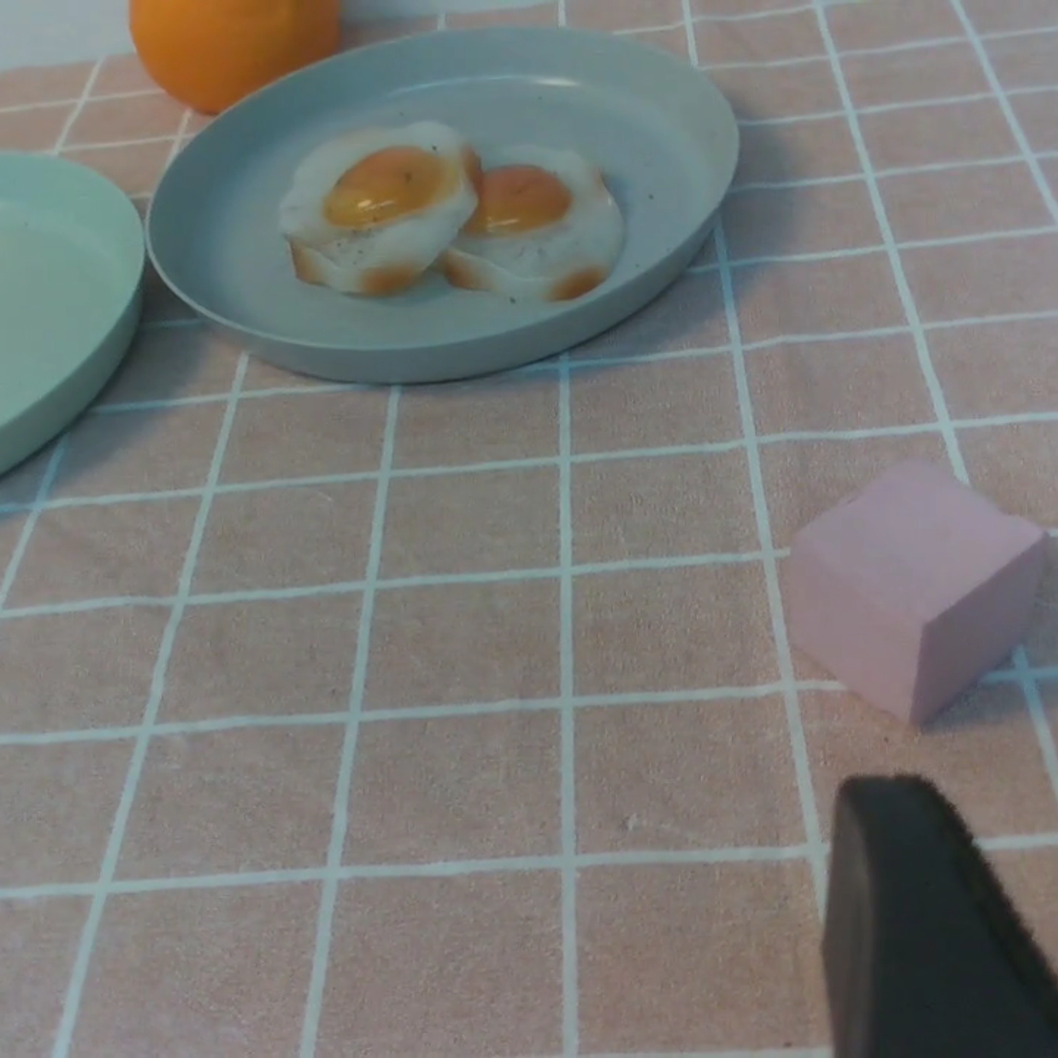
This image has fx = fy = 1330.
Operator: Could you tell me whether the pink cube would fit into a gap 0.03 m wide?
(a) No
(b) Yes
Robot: (a)
